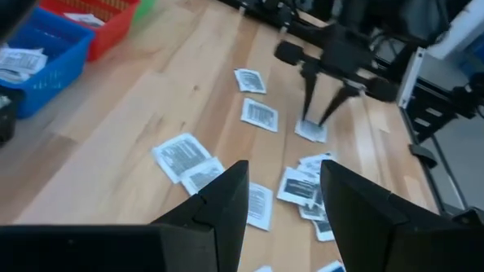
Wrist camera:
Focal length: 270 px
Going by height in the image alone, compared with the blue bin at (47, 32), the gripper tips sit lower.
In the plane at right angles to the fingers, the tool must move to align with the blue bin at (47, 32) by 25.5 centimeters left and 5.6 centimeters up.
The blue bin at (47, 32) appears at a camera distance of 29.6 centimeters.
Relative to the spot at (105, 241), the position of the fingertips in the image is higher.
